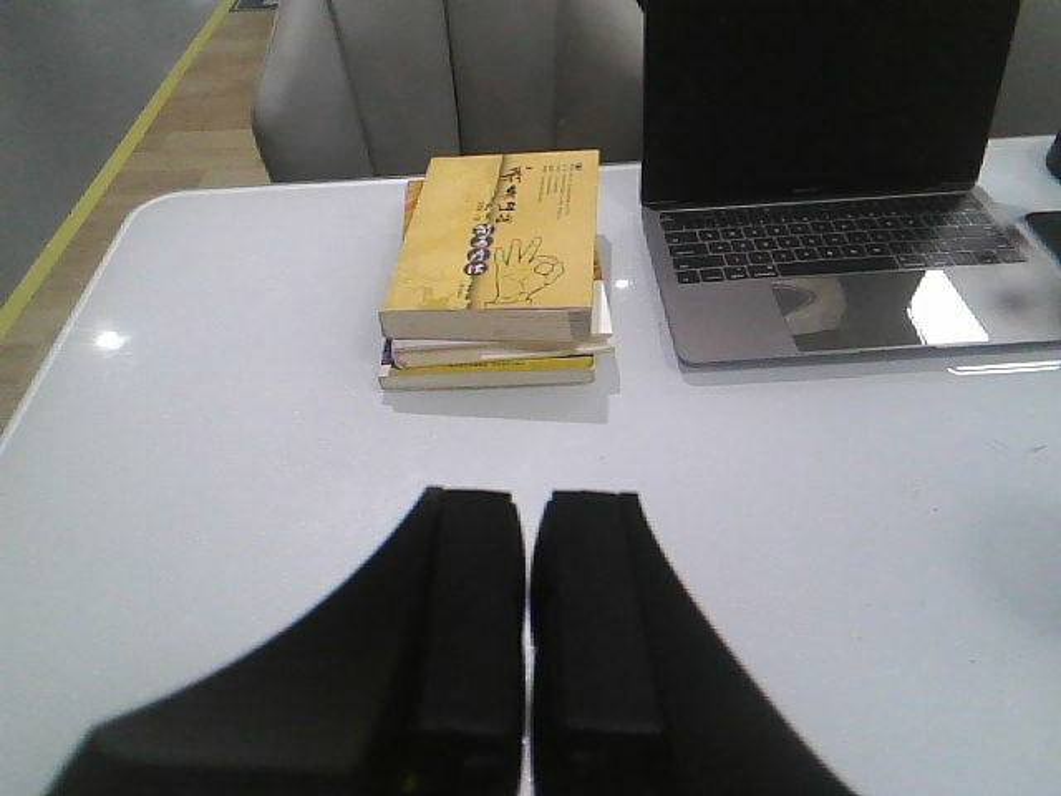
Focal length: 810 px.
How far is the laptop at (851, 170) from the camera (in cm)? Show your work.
Physical size ~ 30.0 cm
Endpoints: (640, 184), (981, 163)
Size in the image = sqrt((981 - 640)**2 + (184 - 163)**2) = 342 px
Depth = focal length * physical size / size in the image = 810 * 30.0 / 342 = 71.1 cm
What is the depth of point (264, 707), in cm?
6.2
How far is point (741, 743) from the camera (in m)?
0.07
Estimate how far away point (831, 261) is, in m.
0.66
